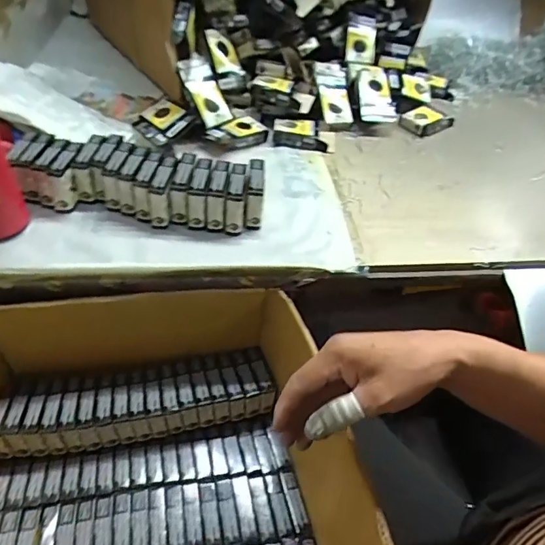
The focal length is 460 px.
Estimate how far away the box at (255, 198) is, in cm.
56.2
